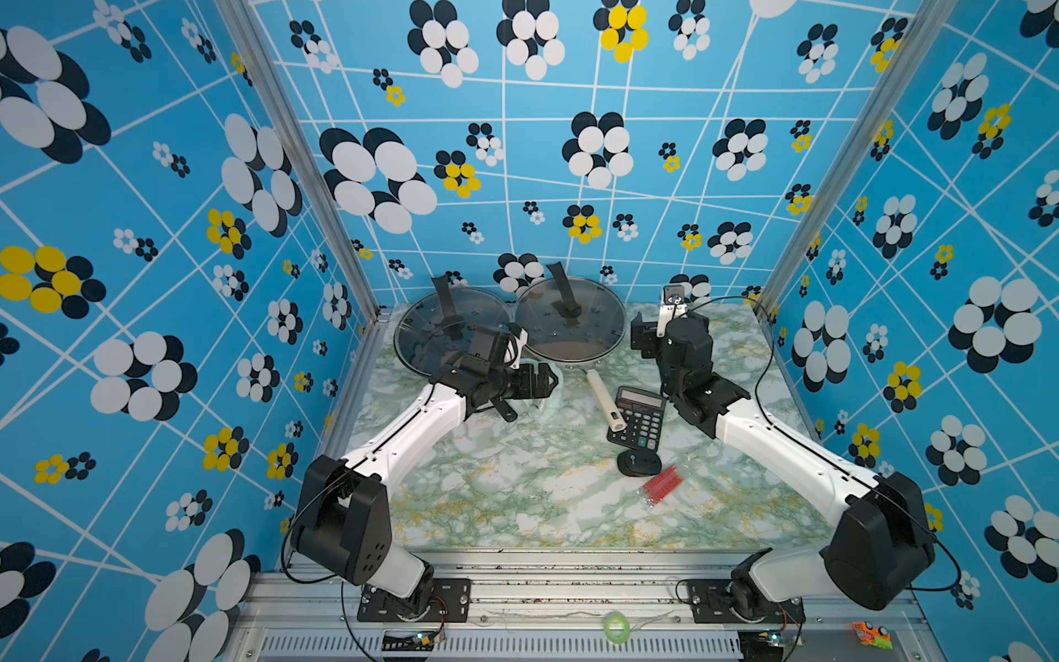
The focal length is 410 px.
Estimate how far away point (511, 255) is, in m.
1.128
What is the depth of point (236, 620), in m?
0.742
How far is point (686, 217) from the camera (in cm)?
102.8
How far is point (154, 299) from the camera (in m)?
0.581
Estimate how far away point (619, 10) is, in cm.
72.5
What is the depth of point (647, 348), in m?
0.743
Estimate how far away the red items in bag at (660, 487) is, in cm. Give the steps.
Opposite edges: (642, 501), (679, 473)
True size ≈ 10.4 cm
Apparent size = √((679 - 642)² + (501 - 473)²) = 46 px
Depth = focal length · true size / apparent size = 410 · 10.4 / 46 = 92.7 cm
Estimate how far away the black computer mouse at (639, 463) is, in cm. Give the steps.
Opposite edges: (616, 463), (662, 463)
True size ≈ 10.4 cm
Apparent size = 662 - 616 = 46 px
Depth = focal length · true size / apparent size = 410 · 10.4 / 46 = 92.7 cm
